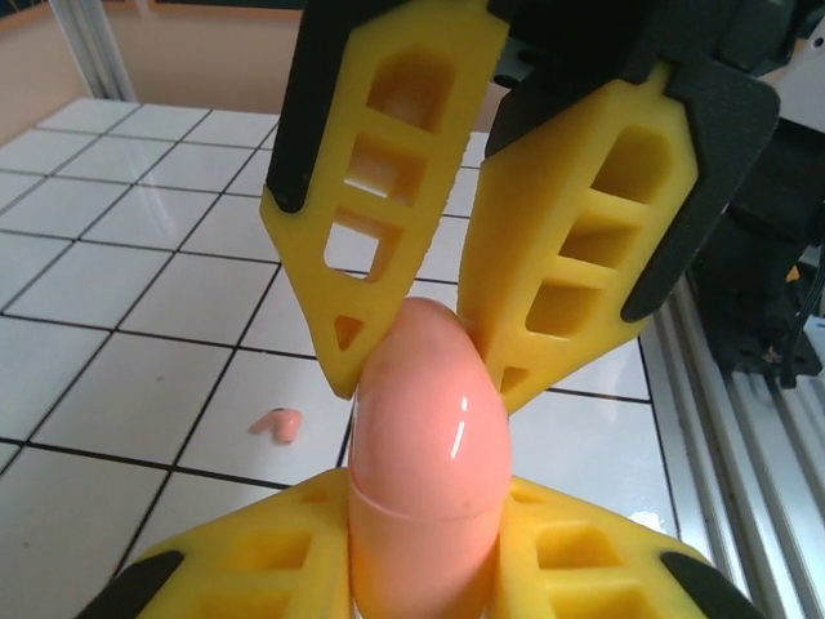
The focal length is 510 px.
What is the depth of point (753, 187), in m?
0.35
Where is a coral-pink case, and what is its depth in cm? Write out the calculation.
Location: (426, 451)
Edge pixels: (349, 457), (511, 457)
Apparent span = 511 − 349 = 162 px
Real span ≈ 2.1 cm
Distance = focal length × real span / apparent span = 510 × 2.1 / 162 = 6.6 cm
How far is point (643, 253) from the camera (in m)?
0.08
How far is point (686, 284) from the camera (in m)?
0.43
